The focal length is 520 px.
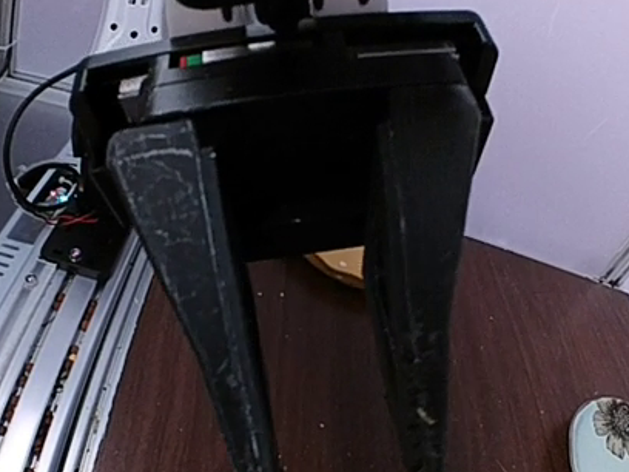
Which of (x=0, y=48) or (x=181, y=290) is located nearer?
(x=181, y=290)

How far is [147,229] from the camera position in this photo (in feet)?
0.311

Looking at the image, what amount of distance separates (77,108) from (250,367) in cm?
7.0

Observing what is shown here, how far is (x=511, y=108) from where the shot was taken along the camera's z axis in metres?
0.653

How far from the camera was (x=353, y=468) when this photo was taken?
38.1 cm

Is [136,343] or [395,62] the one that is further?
[136,343]

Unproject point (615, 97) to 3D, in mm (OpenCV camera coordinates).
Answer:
(413, -201, 628)

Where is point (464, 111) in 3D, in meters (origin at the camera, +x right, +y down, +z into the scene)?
(0.030, -0.026, 0.101)

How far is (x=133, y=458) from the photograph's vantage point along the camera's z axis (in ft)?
1.084

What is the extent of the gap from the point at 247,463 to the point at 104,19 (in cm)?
39.3

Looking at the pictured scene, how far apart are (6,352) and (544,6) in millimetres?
671

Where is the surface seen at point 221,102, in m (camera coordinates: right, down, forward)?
(-0.019, -0.027, 0.102)

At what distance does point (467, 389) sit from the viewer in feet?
1.584

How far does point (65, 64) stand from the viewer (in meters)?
0.622

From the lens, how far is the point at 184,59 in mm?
112

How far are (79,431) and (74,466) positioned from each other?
0.028 m

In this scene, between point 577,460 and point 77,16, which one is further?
point 77,16

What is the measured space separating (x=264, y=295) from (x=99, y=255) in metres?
0.159

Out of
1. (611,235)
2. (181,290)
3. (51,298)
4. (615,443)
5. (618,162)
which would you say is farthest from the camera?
(611,235)

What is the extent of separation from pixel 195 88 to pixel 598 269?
89.1cm

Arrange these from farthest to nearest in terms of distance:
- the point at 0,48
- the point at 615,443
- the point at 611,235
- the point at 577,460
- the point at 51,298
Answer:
1. the point at 611,235
2. the point at 0,48
3. the point at 615,443
4. the point at 577,460
5. the point at 51,298

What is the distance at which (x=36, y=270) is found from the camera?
1.368 feet

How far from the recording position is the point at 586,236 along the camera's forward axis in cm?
77.9
